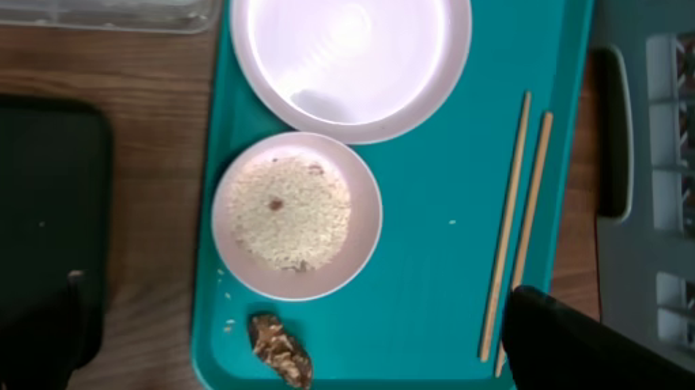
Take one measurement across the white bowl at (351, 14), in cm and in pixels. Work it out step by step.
True size ≈ 18.8 cm
Opposite edges: (230, 22), (471, 22)
Size in pixels = 471 - 230 = 241 px
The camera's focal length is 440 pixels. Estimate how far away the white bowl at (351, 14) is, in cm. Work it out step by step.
Depth = focal length * true size / size in pixels = 440 * 18.8 / 241 = 34.3 cm
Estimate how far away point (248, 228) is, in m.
0.331
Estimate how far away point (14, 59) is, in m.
0.313
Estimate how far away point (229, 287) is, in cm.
35.1
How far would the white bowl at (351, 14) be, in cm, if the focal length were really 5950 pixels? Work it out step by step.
Depth = focal length * true size / size in pixels = 5950 * 18.8 / 241 = 464.1 cm
